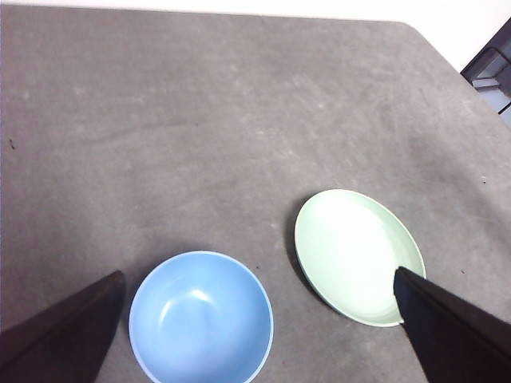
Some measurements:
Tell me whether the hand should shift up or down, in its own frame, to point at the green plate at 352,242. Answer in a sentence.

In the end effector's frame, the vertical direction toward the green plate at 352,242 is down.

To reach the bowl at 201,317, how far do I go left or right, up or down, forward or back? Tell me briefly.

Approximately 0.067 m left, 0.197 m down and 0.220 m forward.

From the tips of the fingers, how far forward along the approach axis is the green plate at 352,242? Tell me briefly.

Looks like 0.361 m.

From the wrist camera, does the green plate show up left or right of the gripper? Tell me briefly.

Right, no doubt.

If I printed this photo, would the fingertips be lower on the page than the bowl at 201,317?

No.

